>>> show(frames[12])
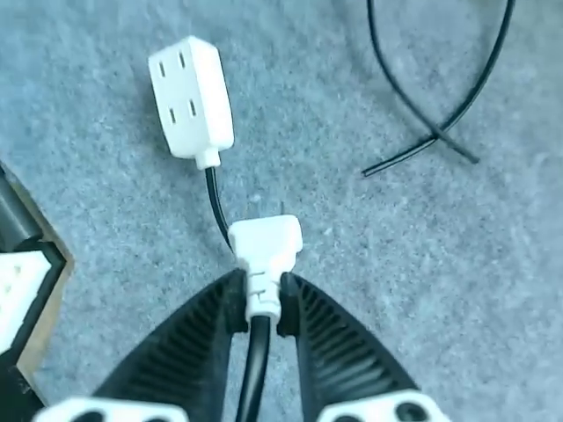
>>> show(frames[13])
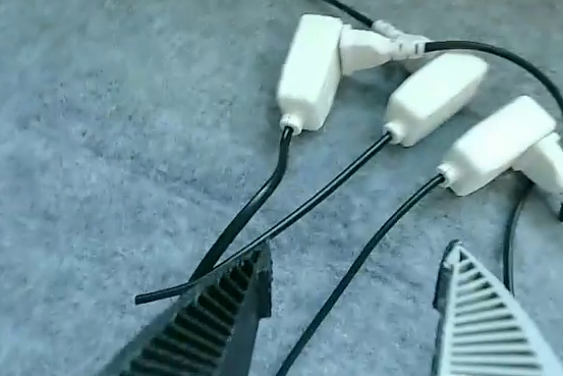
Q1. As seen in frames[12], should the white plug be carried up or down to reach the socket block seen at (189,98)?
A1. up

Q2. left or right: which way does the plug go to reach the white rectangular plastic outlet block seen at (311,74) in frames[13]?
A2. left

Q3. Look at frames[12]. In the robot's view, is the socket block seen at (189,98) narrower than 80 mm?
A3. yes

